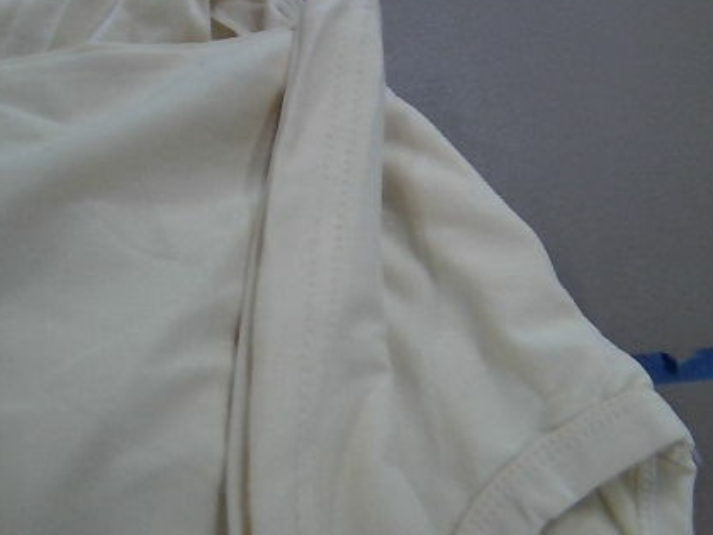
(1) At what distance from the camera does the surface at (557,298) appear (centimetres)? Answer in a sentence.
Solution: The estimated depth of the surface at (557,298) from the camera is 23.6 centimeters.
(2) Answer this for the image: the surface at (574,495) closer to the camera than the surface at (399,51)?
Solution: Yes
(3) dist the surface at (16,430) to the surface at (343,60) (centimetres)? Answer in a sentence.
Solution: In the real scene, the surface at (16,430) and the surface at (343,60) are separated by 14.7 centimeters, point to point.
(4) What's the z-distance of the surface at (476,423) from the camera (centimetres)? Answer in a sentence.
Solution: The z-distance from the camera to the surface at (476,423) is 21.7 centimeters.
